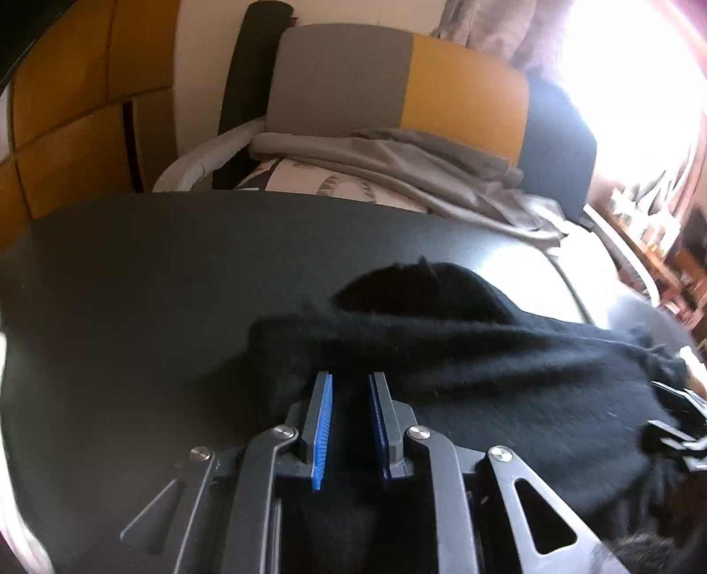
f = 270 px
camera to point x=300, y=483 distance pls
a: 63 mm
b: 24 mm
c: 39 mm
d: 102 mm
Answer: a
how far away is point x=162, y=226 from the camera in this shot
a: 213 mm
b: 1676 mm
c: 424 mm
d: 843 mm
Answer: a
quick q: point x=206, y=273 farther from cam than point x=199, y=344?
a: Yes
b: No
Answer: a
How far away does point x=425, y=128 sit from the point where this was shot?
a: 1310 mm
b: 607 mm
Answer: b
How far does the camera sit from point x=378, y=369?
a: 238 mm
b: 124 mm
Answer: b
